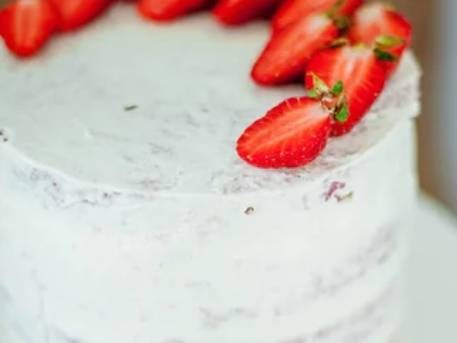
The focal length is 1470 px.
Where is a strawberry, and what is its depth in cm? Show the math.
Position in the image: (292, 132)
Edges: (242, 159), (343, 102)
Size in the image = sqrt((343 - 242)^2 + (159 - 102)^2) = 116 px
Real size: about 3.8 cm
Depth = focal length * real size / size in the image = 1470 * 3.8 / 116 = 48.2 cm
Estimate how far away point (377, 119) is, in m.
0.51
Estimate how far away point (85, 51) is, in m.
0.55
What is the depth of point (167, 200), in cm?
46.6
